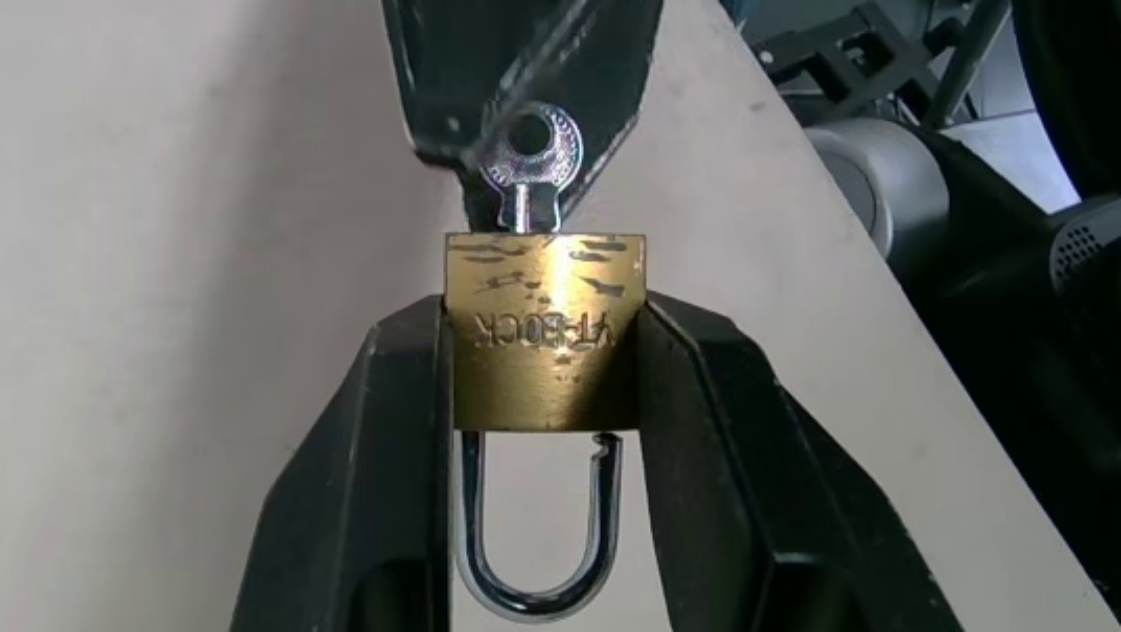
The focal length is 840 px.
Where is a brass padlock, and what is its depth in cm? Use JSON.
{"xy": [542, 304], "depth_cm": 9.3}
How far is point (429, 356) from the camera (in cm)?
8.1
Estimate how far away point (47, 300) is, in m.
0.18
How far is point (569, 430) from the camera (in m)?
0.09
